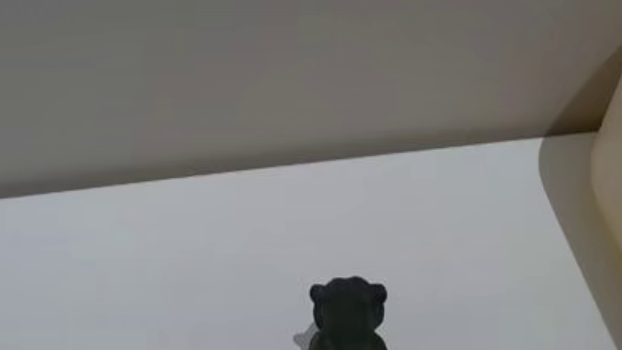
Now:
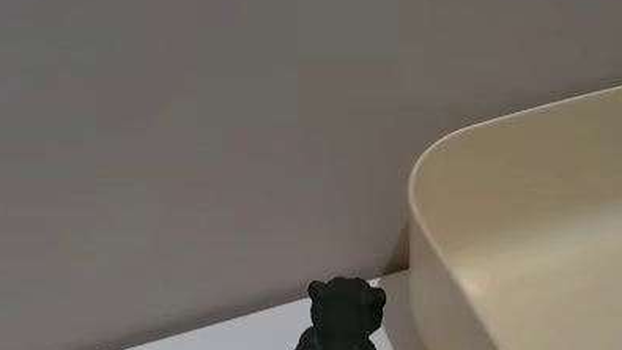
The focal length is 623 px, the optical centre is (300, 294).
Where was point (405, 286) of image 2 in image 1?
[574, 150]
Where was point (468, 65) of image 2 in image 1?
out of view
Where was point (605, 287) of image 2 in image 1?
out of view
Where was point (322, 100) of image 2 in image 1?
out of view
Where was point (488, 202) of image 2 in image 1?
out of view
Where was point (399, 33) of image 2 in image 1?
out of view
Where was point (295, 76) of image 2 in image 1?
out of view
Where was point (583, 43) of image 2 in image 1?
out of view
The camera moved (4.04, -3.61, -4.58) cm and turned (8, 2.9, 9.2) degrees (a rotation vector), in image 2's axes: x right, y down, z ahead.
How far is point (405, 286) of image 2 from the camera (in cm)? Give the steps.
In image 1: (574, 150)
Lens distortion: small
With the camera's turn undone = (574, 150) rotated by (-8, -2.9, -9.2) degrees = (512, 204)
Parallax in x = 512 - 405 = 107 px
Pixels from centre = 512 - 300 = 212 px
Depth = (focal length * move right - pixels from centre * move ahead) / parallax = (623 * 4.04 - 212 * (-4.58)) / 107 = (2516.92 - (-970.96)) / 107 = 3487.88 / 107 = 32.6 cm
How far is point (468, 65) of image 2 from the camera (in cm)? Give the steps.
In image 1: out of view, so can't triangulate
Estimated depth ≈ 26.1 cm
